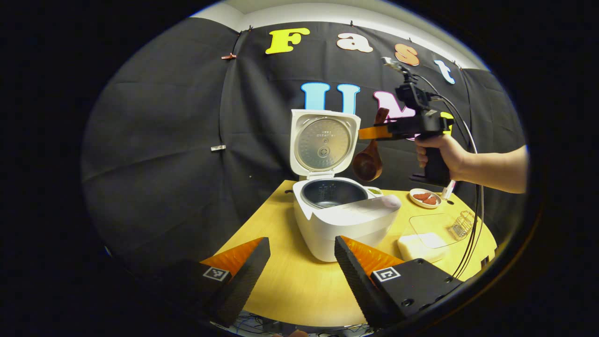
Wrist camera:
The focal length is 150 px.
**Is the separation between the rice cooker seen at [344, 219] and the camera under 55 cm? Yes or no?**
yes

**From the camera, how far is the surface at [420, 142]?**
20.0 cm

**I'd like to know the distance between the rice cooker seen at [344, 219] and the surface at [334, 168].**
31.7 cm

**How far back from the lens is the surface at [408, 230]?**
35.4 cm

